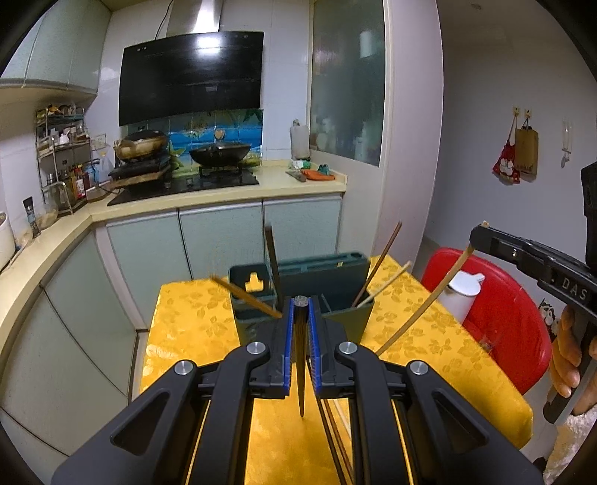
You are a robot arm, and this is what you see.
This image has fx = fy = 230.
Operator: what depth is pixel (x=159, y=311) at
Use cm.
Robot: 43.6 cm
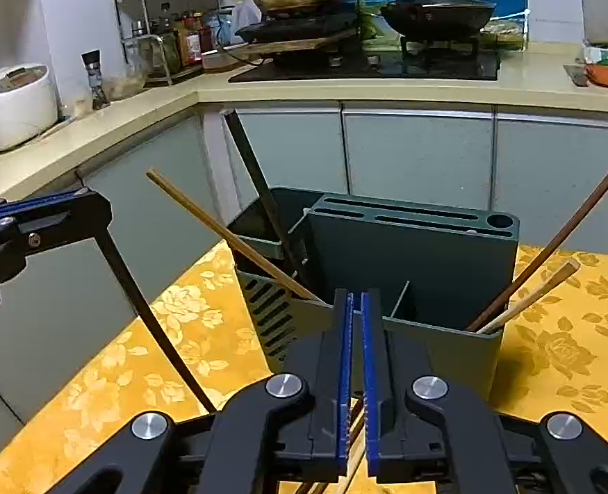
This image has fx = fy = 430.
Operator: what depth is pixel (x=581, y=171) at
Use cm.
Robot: 81.2 cm
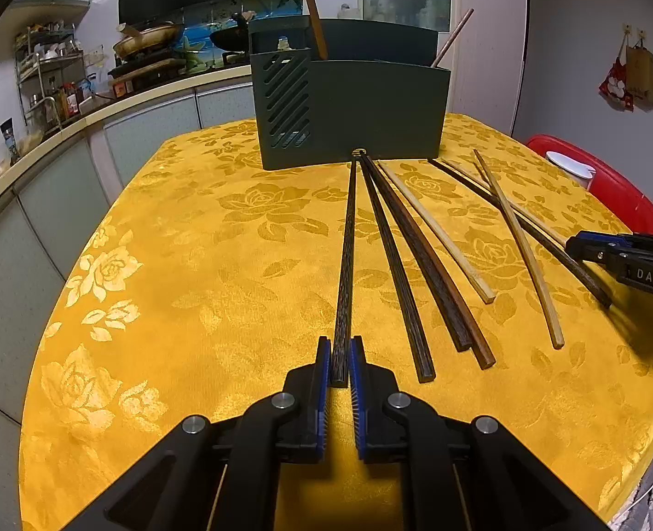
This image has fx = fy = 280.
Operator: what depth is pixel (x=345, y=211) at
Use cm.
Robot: 22.1 cm
